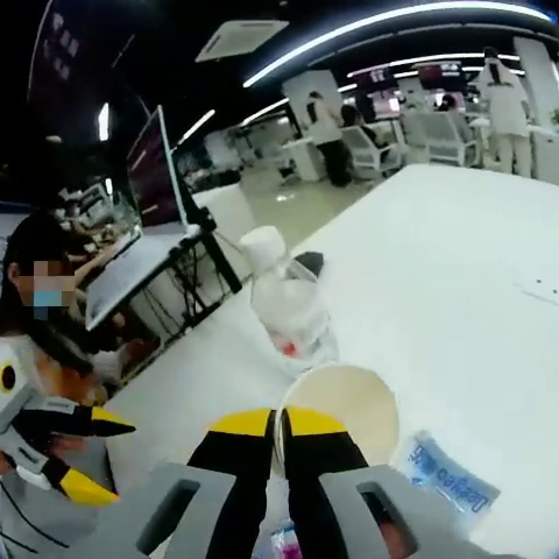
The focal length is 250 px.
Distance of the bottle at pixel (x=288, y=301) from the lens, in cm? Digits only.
18.6

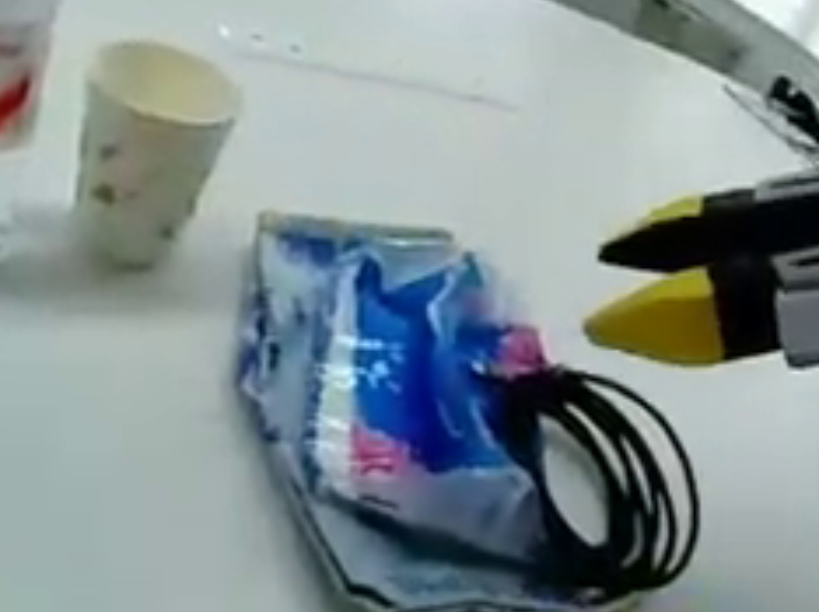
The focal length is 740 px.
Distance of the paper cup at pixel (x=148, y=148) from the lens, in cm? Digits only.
27.6

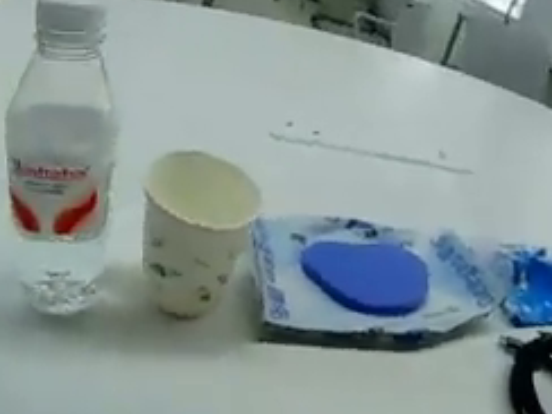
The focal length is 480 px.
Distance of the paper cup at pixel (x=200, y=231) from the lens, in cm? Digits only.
24.0

